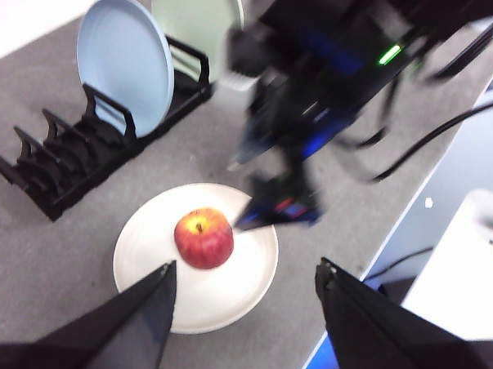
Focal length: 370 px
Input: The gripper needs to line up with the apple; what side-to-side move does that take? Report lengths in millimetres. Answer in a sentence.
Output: The side offset from the fingertips to the apple works out to 53 millimetres to the left.
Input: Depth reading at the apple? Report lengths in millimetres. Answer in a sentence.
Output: From the lens, the apple is about 441 millimetres away.
